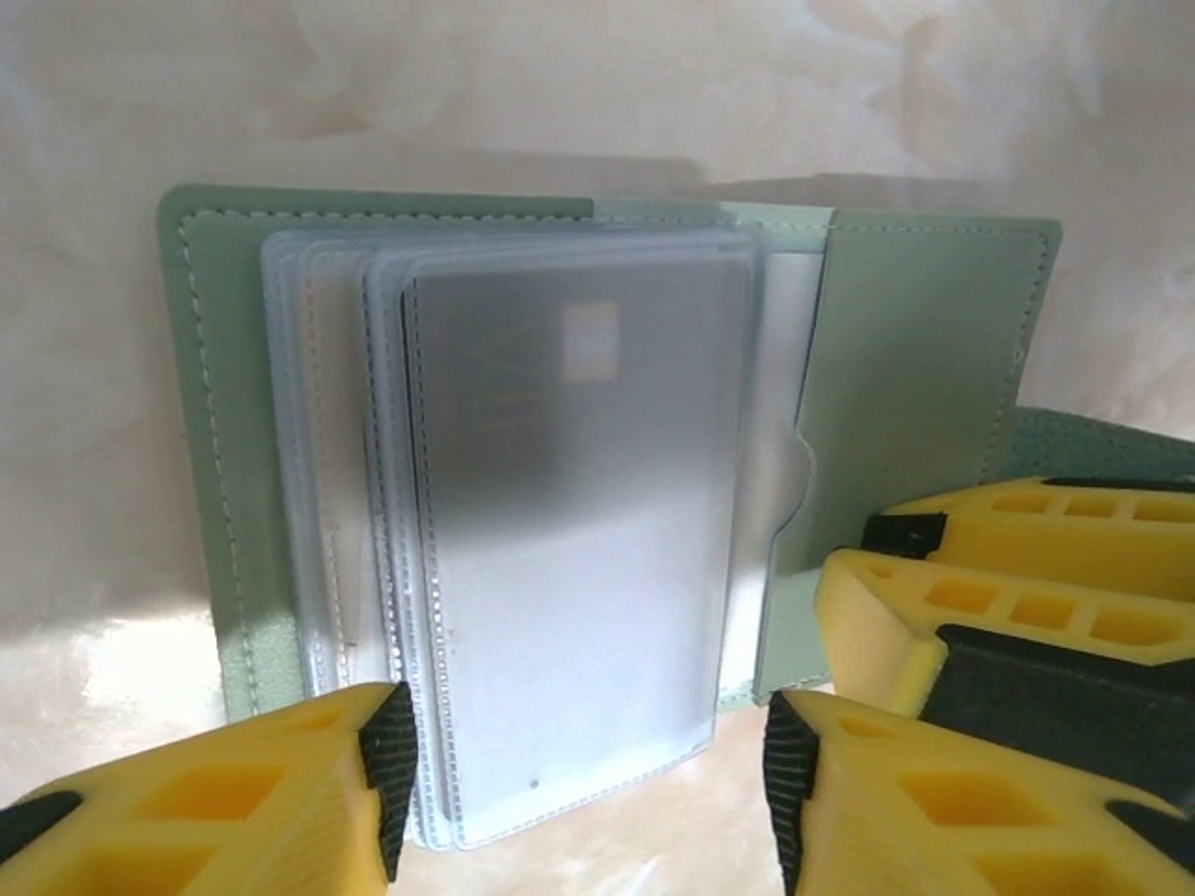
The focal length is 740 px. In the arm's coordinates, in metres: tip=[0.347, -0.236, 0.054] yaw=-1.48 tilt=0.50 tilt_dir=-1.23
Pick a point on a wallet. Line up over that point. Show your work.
Wallet: pixel (536, 456)
Where the gripper would land: (524, 635)
Offset right in the image ≈ 0.003 m
Offset up in the image ≈ 0.028 m
Image right, in the arm's axes = (cos(yaw), sin(yaw)) = (cos(-1.48), sin(-1.48)) = (0.091, -0.996)
Image up, in the arm's axes = (-sin(yaw), cos(yaw)) = (0.996, 0.091)
Move = offset right × image right + offset up × image up = 0.003 × (0.091, -0.996) + 0.028 × (0.996, 0.091) = (0.028, 0.000) m
New position = tip + move = (0.347, -0.236) + (0.028, 0.000) = (0.375, -0.236) m
Distance to move = √(0.028² + 0.000²) = 0.028 m
Lined up before the move (within 0.02 m)? 0.028 ≥ 0.02, so no
